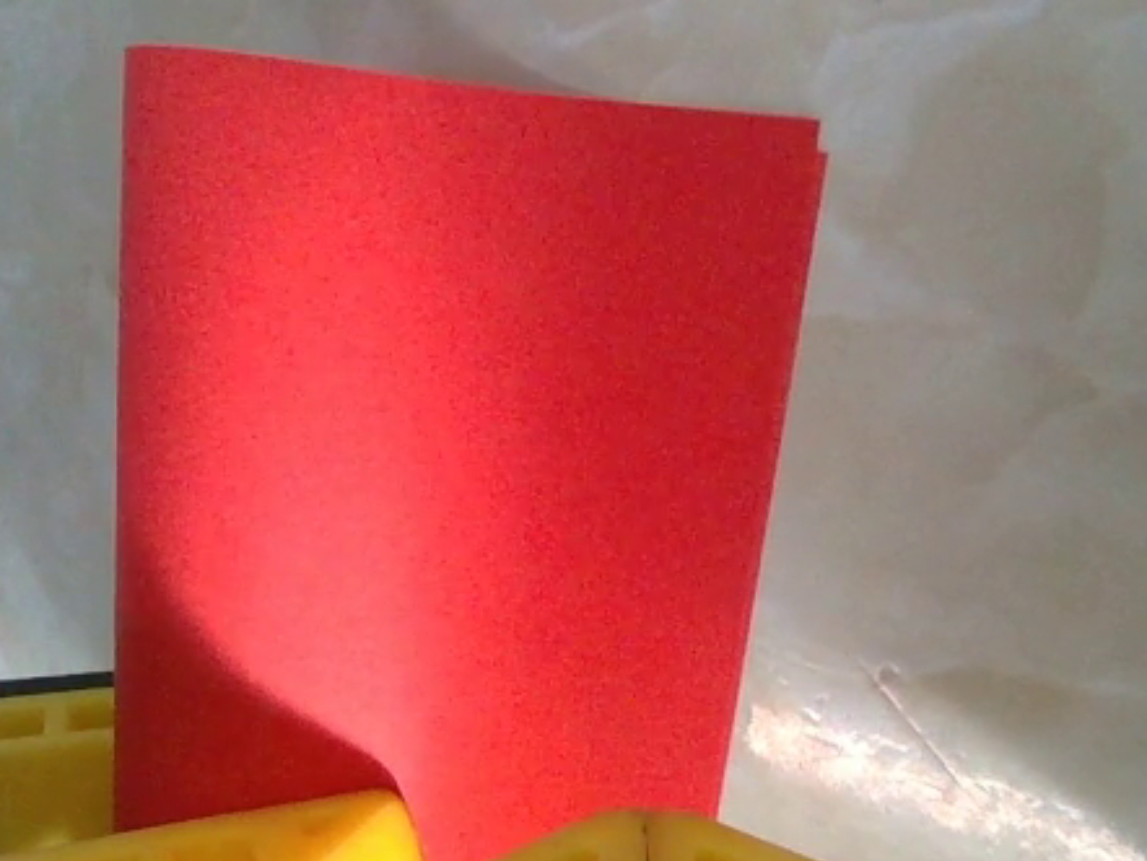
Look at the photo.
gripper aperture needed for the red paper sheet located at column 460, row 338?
Roughly 8.1 centimeters
